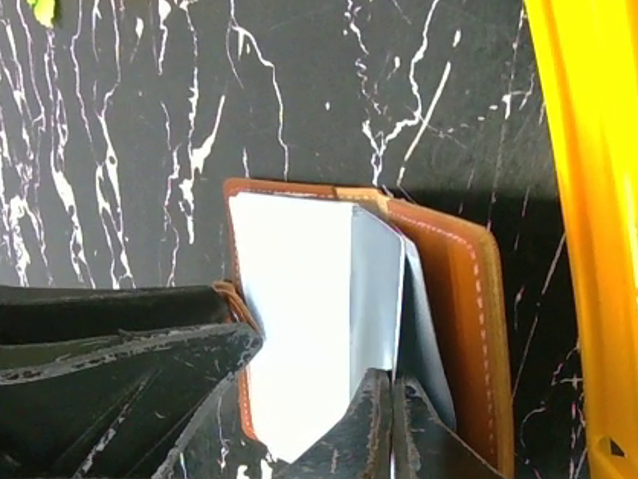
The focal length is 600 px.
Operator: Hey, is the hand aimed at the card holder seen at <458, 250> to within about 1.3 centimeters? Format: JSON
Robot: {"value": false}
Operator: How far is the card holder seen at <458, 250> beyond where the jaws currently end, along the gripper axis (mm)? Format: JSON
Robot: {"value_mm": 23}
